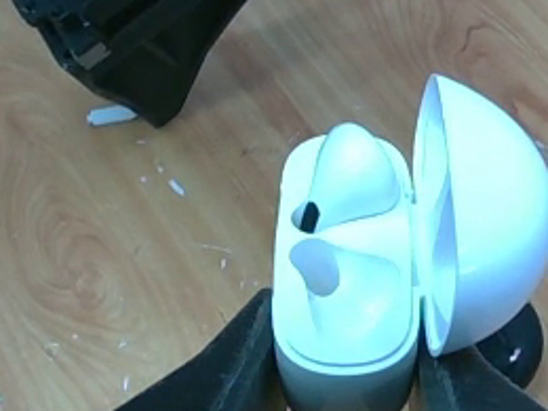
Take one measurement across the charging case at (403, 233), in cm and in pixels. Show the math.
True size ≈ 4.5 cm
Opposite edges: (274, 340), (526, 132)
Size in pixels = sqrt((526 - 274)^2 + (340 - 132)^2) = 327 px
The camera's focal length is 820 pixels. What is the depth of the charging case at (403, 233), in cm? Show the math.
Distance from the camera = focal length * true size / size in pixels = 820 * 4.5 / 327 = 11.3 cm
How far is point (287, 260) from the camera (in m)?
0.118
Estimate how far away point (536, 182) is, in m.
0.112
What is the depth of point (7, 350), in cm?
27.3
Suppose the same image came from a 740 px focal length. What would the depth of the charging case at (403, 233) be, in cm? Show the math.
Distance from the camera = focal length * true size / size in pixels = 740 * 4.5 / 327 = 10.2 cm
